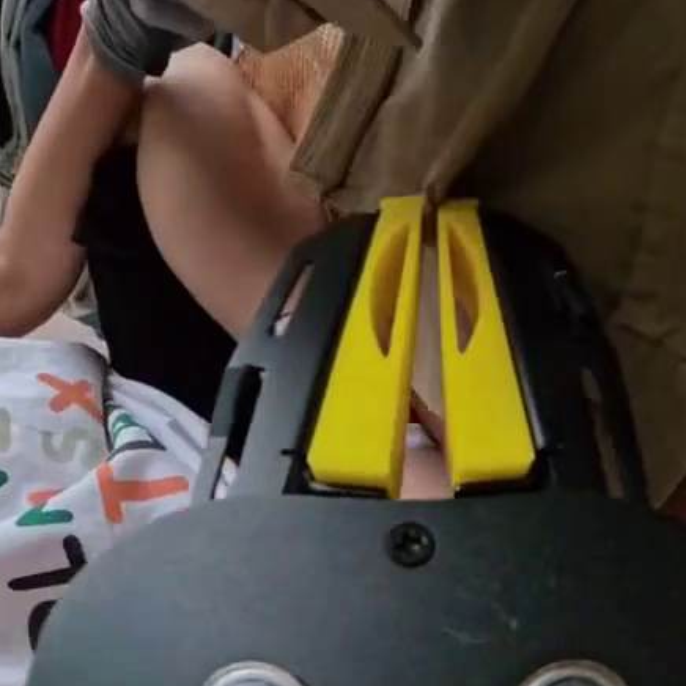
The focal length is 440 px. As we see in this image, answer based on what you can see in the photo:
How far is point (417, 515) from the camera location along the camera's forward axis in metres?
0.056

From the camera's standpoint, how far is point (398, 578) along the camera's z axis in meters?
0.052

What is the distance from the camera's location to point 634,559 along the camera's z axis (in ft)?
0.150

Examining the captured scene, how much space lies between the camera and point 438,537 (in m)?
0.054

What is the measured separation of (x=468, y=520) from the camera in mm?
54

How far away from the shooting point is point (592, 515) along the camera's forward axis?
0.051 m

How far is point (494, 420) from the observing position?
71 millimetres

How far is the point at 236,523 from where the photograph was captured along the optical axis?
5.9 centimetres
